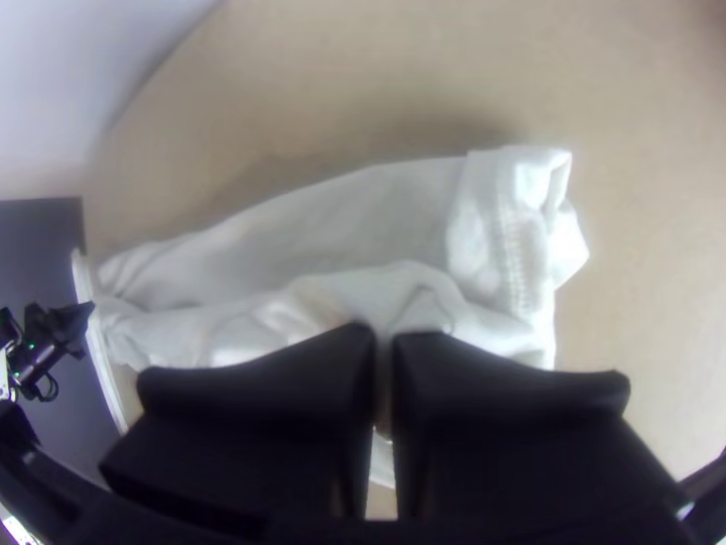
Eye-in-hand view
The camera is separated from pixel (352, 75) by 16.0 cm.
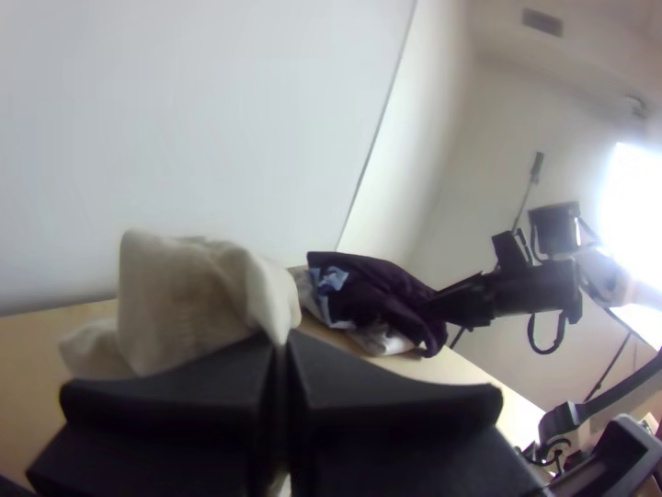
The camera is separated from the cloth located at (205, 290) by 9.9 cm.
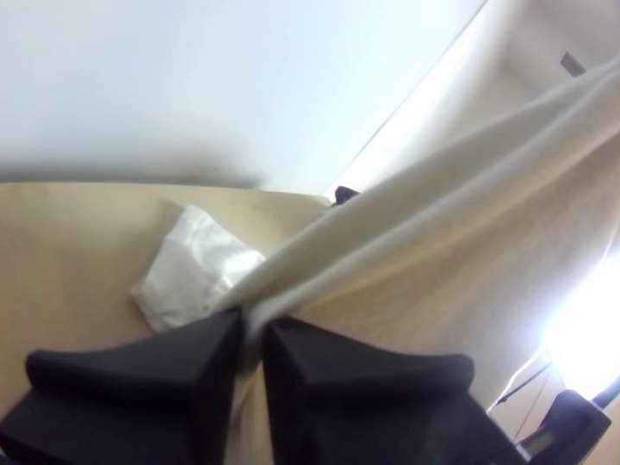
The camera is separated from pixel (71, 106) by 24.9 cm.
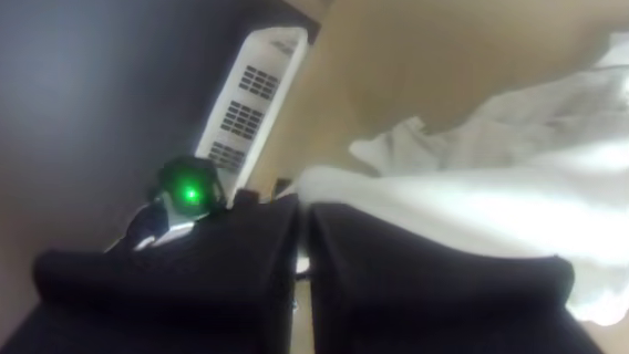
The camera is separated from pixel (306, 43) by 84.2 cm.
